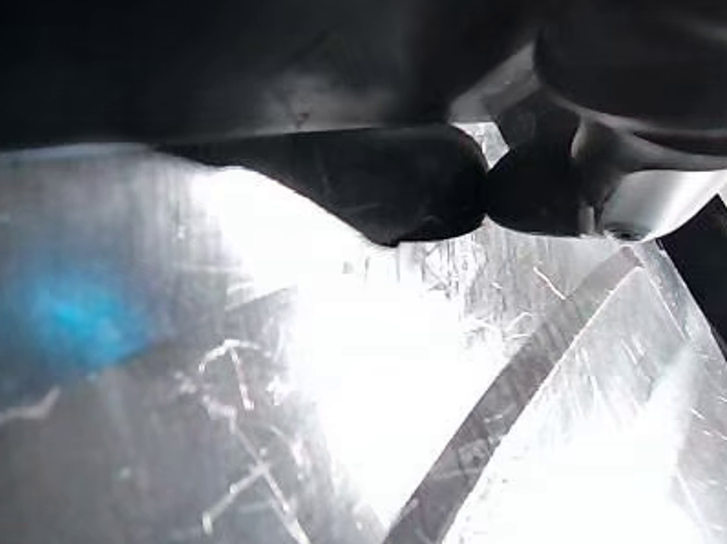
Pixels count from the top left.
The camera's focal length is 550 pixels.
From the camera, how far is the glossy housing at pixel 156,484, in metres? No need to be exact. Approximately 0.06 m
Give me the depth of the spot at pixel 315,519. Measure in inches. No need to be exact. Approximately 3 in
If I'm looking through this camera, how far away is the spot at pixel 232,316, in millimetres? Approximately 69 mm
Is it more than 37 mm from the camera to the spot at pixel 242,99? Yep
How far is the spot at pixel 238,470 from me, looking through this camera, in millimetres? Approximately 64 mm
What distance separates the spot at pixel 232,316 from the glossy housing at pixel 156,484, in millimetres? Approximately 22 mm
